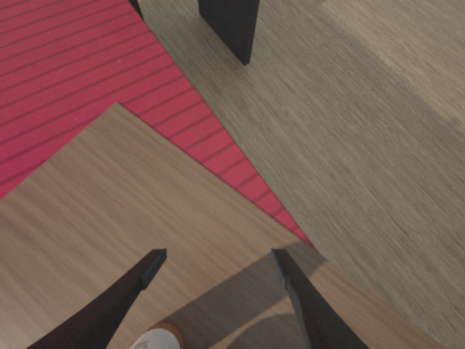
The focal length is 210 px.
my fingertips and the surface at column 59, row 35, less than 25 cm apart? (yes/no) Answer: no
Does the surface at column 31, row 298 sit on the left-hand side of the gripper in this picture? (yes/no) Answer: yes
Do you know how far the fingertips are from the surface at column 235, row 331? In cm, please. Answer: My estimate: 13.5 cm.
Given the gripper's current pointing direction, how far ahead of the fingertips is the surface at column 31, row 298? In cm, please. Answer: 7.1 cm forward.
